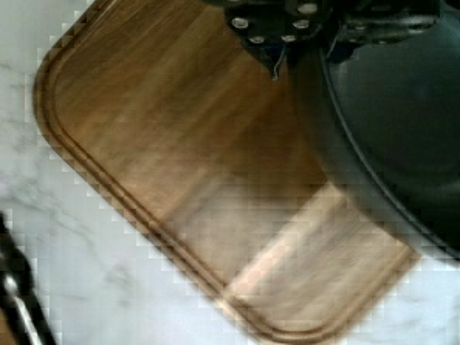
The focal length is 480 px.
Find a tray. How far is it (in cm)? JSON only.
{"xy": [166, 113], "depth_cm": 35.9}
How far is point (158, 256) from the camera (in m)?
0.371
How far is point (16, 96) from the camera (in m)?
0.373
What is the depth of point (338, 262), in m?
0.359
